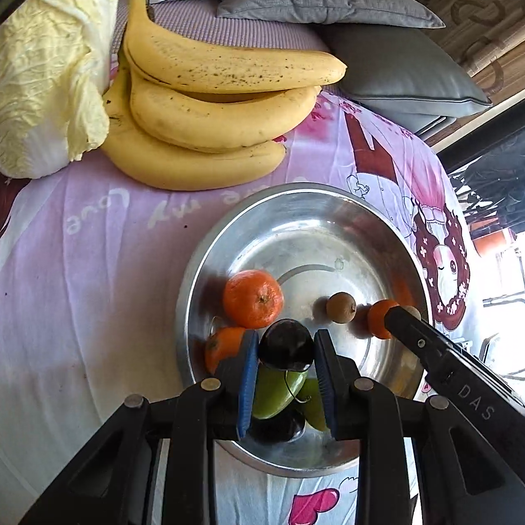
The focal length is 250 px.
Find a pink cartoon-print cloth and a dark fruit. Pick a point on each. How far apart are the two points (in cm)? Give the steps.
Pink cartoon-print cloth: at (79, 245), depth ≈ 13.5 cm
Dark fruit: at (285, 346), depth ≈ 11.4 cm
Difference across the image ≈ 15.5 cm
Depth difference = 13.5 − 11.4 = 2.1 cm
Distance = √(difference across the image² + depth difference²) = √(15.5² + 2.1²) = 15.6 cm
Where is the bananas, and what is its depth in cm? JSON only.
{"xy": [211, 113], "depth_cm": 14.0}
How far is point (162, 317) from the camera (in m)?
0.155
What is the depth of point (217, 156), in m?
0.173
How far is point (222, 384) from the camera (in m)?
0.079
